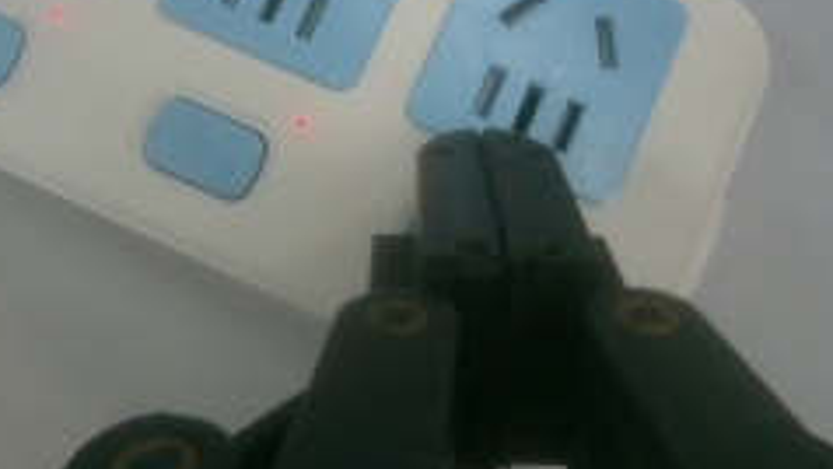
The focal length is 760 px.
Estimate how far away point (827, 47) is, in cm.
14.7
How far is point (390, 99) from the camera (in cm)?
11.6
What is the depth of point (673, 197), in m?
0.114
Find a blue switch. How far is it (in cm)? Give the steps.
Pixel: (204, 148)
Opposite edges: (151, 125), (256, 172)
Size in the image = √((256 - 151)² + (172 - 125)²) = 115 px
Physical size ≈ 1.8 cm
Distance from the camera = focal length · physical size / size in the image = 760 · 1.8 / 115 = 11.9 cm
